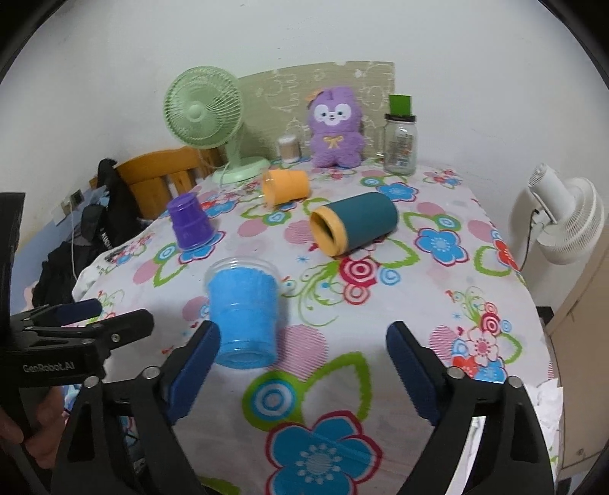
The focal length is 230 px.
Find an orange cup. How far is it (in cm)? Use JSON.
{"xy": [282, 186], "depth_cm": 38.6}
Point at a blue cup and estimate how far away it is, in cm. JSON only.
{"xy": [242, 286], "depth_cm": 18.7}
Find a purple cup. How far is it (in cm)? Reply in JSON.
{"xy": [193, 229], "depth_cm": 33.6}
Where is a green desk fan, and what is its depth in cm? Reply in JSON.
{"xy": [204, 102], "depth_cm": 40.2}
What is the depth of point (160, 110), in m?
0.62
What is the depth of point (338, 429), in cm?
14.4
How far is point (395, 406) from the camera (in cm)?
15.0
